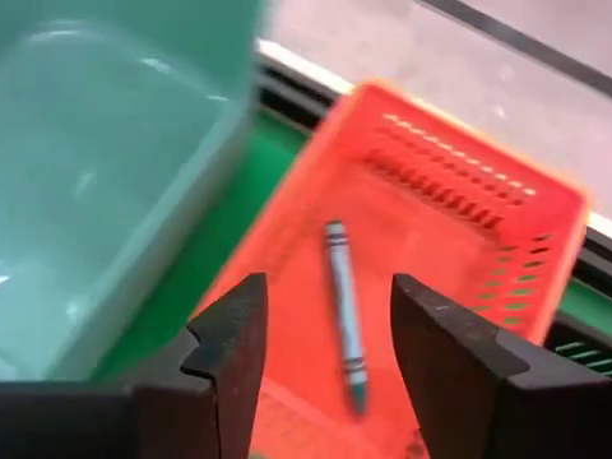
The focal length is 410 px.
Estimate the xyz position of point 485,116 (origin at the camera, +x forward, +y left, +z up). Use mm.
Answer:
(1042, -450, 284)

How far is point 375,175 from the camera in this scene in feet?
0.74

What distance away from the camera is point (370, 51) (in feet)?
3.52

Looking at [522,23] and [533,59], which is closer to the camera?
[533,59]

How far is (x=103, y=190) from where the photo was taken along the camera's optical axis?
21.8cm

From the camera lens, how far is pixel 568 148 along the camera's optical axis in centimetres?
102.5

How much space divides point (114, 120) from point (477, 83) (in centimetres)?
105.5

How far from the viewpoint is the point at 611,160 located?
1.03 meters

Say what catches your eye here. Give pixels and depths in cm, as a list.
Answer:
- orange basket [492,255]: 21.5 cm

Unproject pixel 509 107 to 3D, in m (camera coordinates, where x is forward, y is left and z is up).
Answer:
(1.054, -0.517, 0.310)

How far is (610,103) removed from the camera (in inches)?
43.02

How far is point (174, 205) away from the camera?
144 millimetres

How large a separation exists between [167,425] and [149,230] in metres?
0.11

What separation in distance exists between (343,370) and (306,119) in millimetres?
135

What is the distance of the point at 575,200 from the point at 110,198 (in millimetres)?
221

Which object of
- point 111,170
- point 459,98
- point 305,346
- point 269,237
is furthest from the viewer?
point 459,98

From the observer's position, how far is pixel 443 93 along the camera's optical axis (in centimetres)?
105.2

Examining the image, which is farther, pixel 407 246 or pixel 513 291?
pixel 407 246
